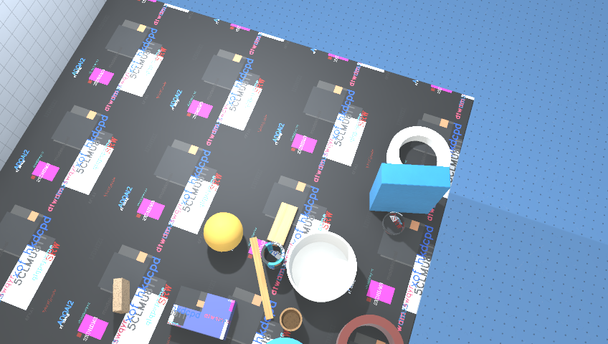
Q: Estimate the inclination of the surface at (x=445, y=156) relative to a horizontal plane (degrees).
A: 0
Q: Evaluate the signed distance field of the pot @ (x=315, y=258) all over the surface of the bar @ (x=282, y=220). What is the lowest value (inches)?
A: 1
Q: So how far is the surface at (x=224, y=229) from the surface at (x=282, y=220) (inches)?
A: 4
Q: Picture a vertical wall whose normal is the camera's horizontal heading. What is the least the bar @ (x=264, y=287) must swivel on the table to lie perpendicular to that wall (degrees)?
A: 14
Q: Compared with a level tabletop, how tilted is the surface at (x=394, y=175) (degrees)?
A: 0
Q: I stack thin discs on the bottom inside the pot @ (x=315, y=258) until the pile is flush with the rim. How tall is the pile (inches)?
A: 2
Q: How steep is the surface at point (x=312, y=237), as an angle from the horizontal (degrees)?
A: 85
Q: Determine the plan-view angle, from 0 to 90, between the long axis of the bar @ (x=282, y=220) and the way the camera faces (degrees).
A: 20
